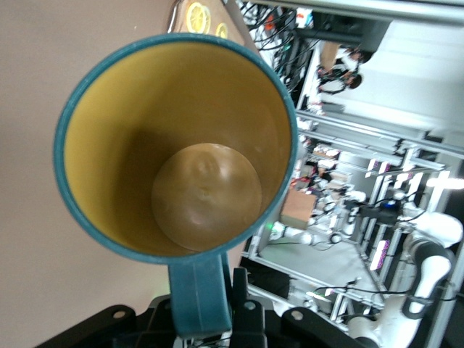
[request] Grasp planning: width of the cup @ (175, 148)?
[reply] 2.7 in
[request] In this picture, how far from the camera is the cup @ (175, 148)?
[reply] 6.6 in
